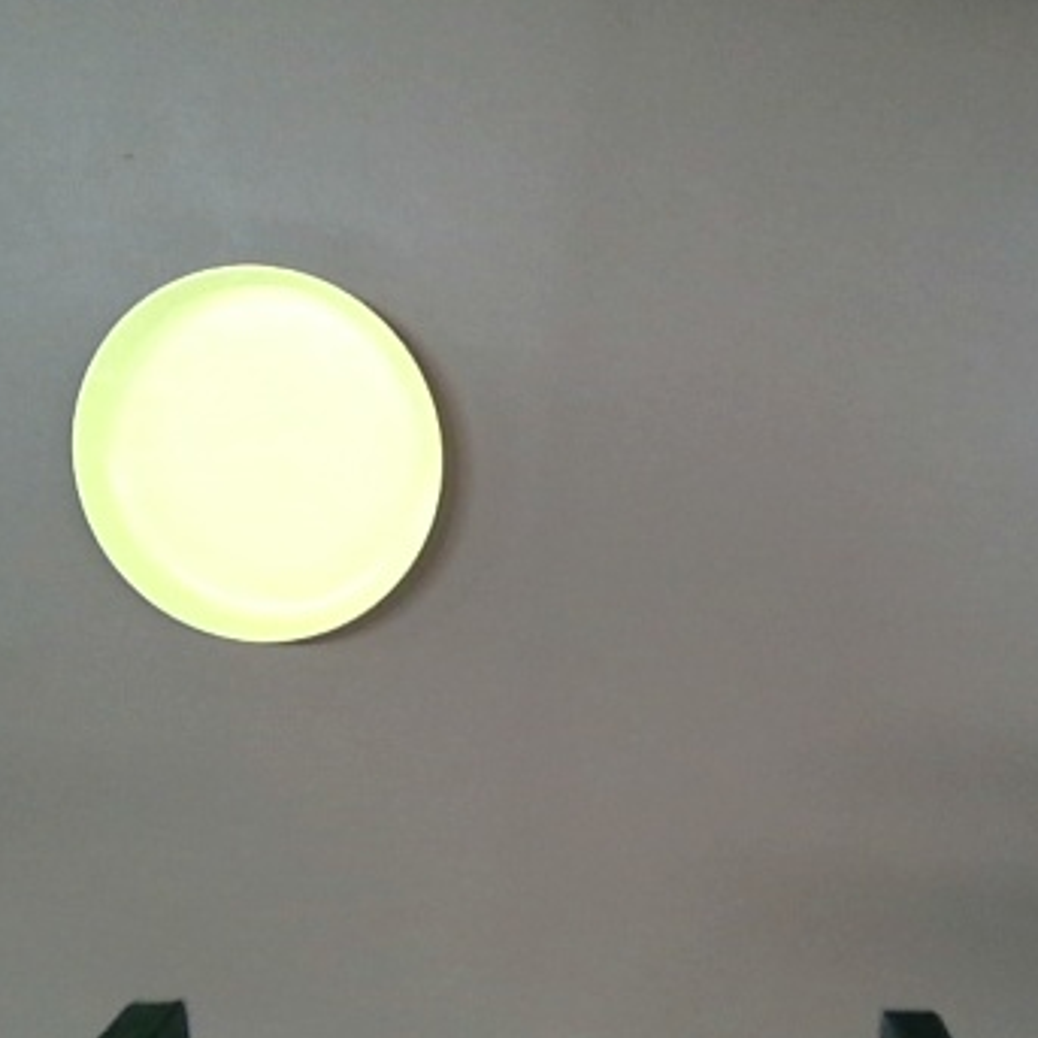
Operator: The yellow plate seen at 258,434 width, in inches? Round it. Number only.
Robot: 7
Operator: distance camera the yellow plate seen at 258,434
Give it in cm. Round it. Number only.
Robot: 59
